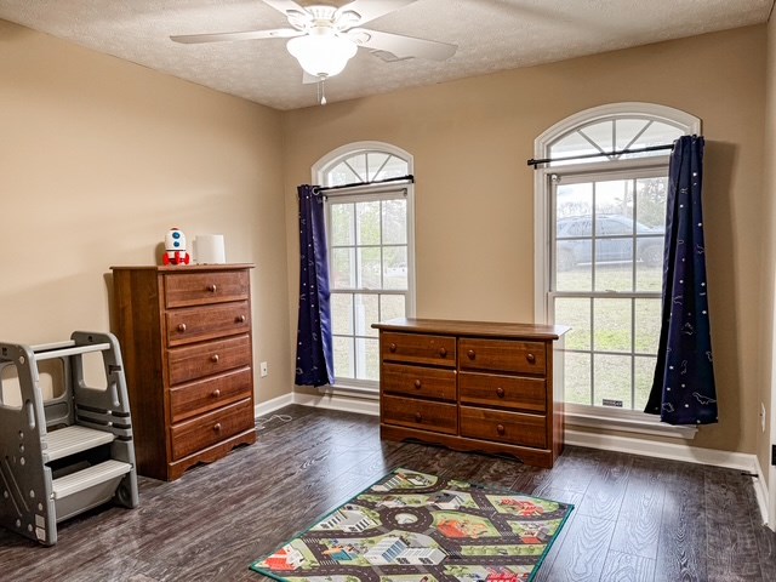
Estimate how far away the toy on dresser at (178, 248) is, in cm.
360.0
